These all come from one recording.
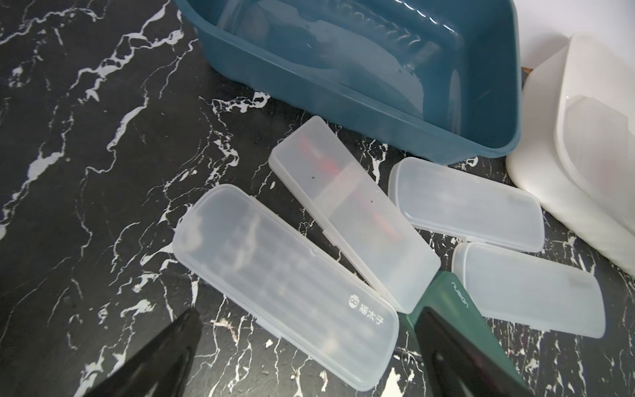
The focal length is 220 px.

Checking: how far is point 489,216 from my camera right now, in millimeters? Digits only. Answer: 273
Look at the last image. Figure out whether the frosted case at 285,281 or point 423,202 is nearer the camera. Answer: frosted case at 285,281
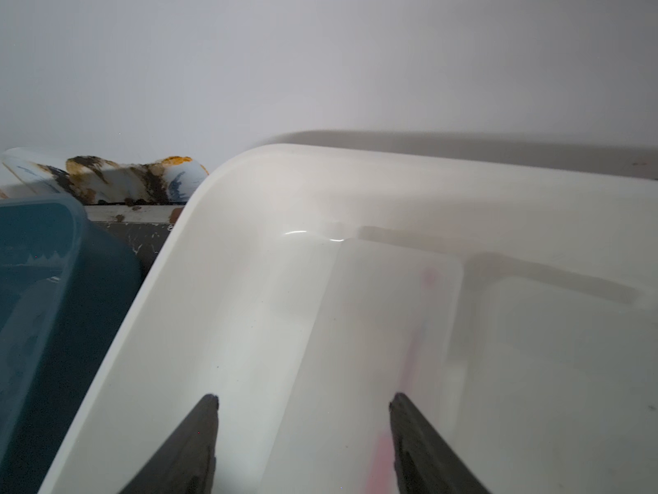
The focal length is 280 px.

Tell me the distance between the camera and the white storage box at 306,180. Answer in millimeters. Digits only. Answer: 157
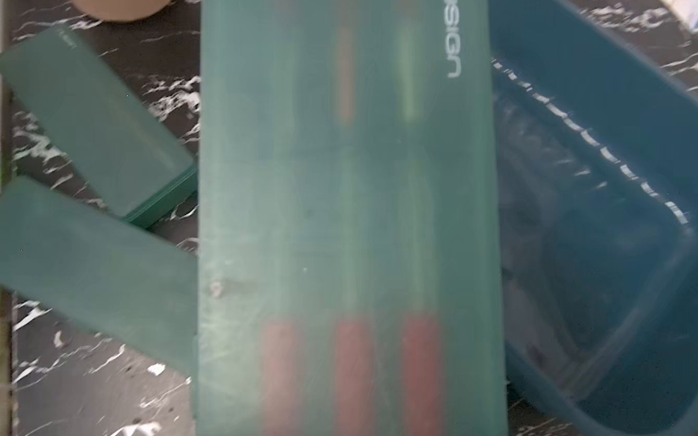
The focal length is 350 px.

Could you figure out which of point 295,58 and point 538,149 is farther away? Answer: point 538,149
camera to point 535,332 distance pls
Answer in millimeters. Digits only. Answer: 248
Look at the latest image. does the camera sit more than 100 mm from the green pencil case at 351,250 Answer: No
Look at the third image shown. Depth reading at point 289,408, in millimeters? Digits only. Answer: 71
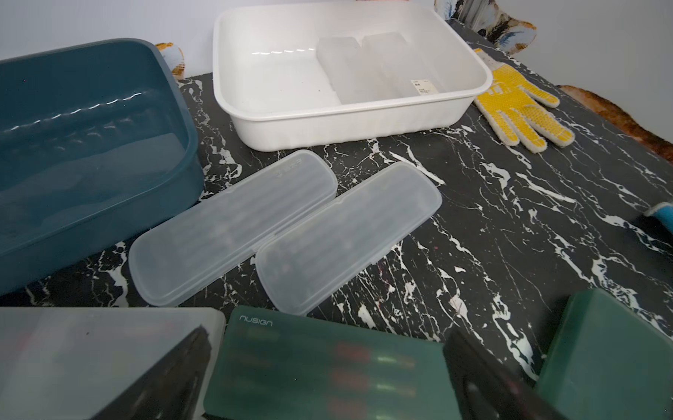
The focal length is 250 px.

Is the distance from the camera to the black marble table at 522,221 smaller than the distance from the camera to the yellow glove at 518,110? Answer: Yes
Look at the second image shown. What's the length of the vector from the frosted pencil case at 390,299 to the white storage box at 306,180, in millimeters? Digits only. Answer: 83
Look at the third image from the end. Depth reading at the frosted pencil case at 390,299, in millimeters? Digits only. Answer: 171
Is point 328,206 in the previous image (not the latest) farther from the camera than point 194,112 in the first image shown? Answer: No
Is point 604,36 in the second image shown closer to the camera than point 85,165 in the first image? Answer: Yes
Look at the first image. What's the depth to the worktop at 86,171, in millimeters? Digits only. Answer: 189
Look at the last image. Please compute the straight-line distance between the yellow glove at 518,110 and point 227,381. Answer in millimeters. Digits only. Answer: 502
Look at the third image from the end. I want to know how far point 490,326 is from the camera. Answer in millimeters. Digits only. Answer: 156
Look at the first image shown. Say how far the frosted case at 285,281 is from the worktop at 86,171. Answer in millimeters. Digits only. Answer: 192
